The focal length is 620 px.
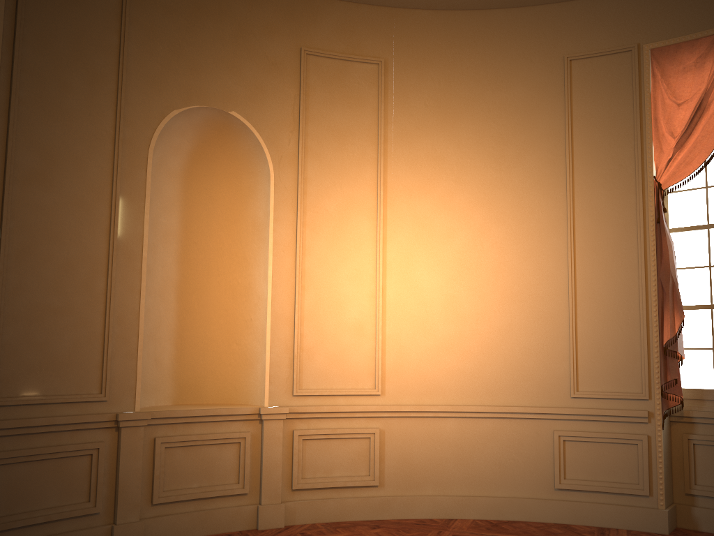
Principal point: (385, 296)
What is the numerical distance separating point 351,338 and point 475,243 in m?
1.30

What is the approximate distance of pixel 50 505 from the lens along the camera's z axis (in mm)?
3779

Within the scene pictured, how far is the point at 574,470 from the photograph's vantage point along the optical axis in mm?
4830

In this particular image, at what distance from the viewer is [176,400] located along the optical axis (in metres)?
4.80

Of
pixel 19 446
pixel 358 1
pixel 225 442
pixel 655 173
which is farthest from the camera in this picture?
pixel 358 1

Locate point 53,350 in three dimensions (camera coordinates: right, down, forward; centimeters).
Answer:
(-206, 33, 384)

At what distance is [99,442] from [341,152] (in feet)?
9.25

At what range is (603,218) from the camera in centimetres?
494

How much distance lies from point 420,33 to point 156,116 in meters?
2.35

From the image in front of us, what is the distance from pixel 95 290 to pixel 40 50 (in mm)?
1535

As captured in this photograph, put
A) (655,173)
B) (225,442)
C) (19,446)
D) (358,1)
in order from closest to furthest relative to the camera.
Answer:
1. (19,446)
2. (225,442)
3. (655,173)
4. (358,1)

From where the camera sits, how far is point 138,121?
4.34m

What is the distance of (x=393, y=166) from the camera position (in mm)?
5183

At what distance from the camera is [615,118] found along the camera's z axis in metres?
4.98

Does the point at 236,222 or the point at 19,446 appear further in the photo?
the point at 236,222

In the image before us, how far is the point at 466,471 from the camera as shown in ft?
16.3

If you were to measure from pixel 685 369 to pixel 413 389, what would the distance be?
6.94 feet

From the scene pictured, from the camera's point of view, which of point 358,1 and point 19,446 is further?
point 358,1

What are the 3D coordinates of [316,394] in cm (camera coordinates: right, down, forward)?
(-54, 77, 483)

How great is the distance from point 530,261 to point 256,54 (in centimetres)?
276

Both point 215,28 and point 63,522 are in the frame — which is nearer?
point 63,522

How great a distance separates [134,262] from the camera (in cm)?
425

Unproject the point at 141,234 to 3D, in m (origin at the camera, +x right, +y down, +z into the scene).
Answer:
(-1.70, -0.43, 4.30)
